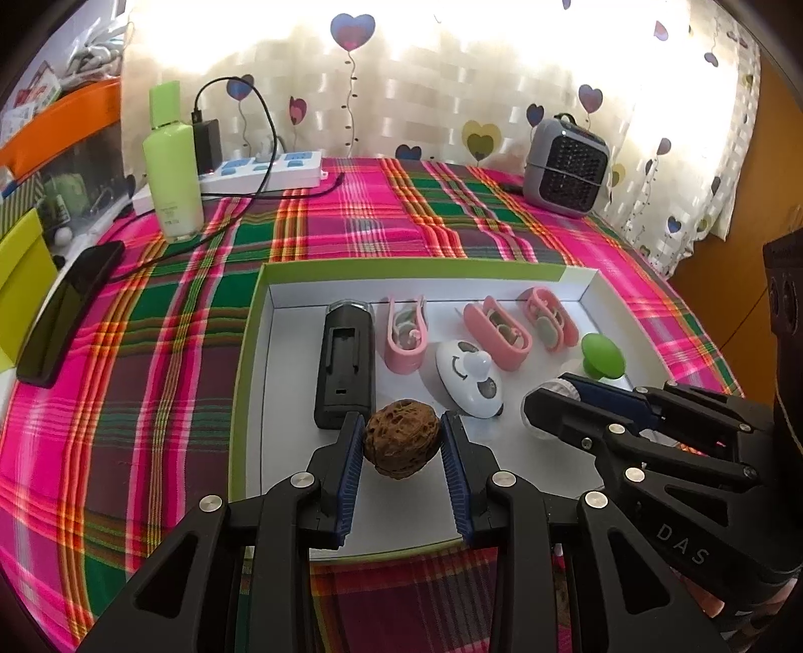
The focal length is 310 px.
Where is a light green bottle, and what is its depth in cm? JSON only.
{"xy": [168, 148], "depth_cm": 15.9}
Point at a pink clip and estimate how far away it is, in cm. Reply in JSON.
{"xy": [508, 343], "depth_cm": 16.4}
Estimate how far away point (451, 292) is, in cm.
19.6
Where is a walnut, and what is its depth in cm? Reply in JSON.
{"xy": [402, 434], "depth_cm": 10.2}
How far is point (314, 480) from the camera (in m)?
0.08
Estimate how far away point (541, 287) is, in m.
0.20
